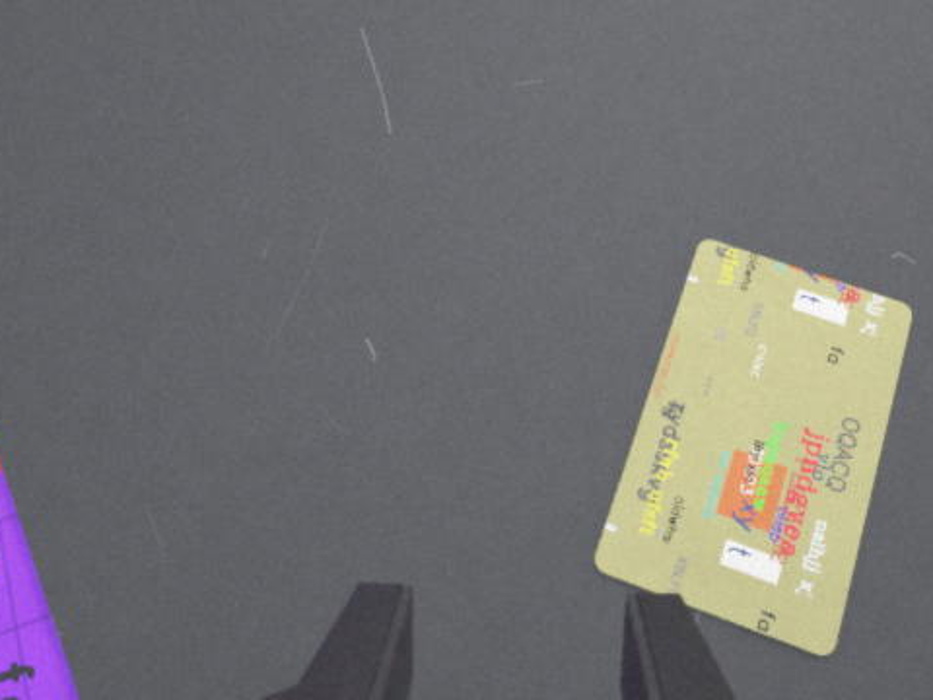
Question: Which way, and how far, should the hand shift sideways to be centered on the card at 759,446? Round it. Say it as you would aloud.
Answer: five centimetres to the right

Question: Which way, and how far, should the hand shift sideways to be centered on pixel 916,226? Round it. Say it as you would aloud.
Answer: ten centimetres to the right

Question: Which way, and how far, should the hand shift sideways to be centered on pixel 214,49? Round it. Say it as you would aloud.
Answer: nine centimetres to the left

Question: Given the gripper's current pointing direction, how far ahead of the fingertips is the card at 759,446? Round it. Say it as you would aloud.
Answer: eight centimetres

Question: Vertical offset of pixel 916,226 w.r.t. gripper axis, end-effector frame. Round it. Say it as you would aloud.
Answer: four centimetres up

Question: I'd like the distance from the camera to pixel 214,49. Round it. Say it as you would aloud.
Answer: twenty-two centimetres

